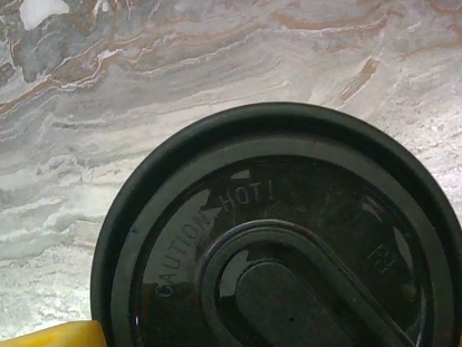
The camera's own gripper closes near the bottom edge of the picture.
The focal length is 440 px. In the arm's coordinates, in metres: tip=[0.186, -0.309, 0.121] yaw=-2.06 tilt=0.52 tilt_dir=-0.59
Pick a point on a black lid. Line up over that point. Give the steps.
Black lid: pixel (282, 281)
Where the gripper would land: (280, 343)
Error right in the image ~ 0.001 m
Error up in the image ~ 0.014 m
Image right, in the arm's axes = (cos(yaw), sin(yaw)) = (cos(-2.06), sin(-2.06)) = (-0.470, -0.883)
Image up, in the arm's axes = (-sin(yaw), cos(yaw)) = (0.883, -0.470)
Move = error right * image right + error up * image up = 0.001 * (-0.470, -0.883) + 0.014 * (0.883, -0.470) = (0.012, -0.007) m
Goal = tip + move = (0.186, -0.309) + (0.012, -0.007) = (0.198, -0.316) m
Length of the move = sqrt(0.012**2 + (-0.007)**2) = 0.014 m
Lined up to begin with (within 0.02 m)? 0.014 < 0.02, so yes
